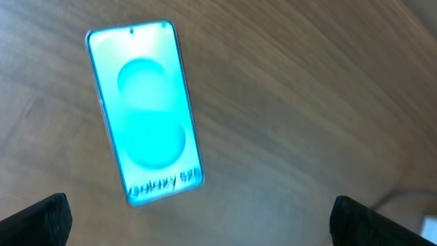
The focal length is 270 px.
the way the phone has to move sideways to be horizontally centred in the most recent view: right.
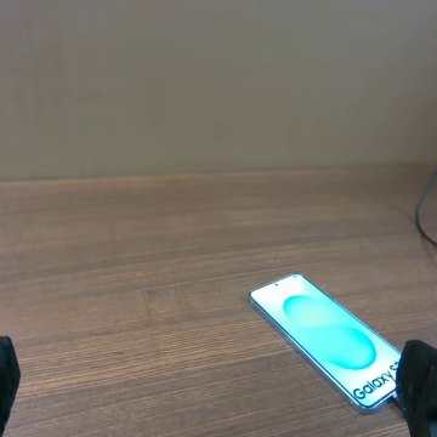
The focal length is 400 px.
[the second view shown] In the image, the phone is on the right.
